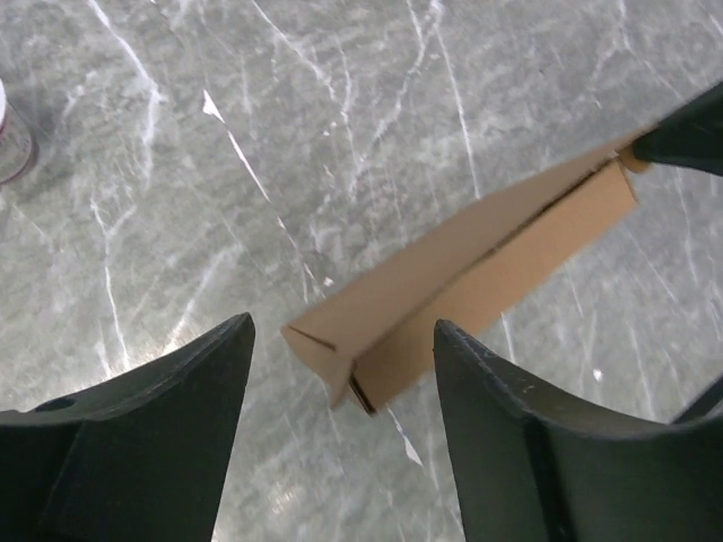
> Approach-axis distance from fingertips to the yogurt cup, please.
approx. 15.3 cm
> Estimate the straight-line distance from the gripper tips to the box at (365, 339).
approx. 5.4 cm
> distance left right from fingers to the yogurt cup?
left by 20.7 cm
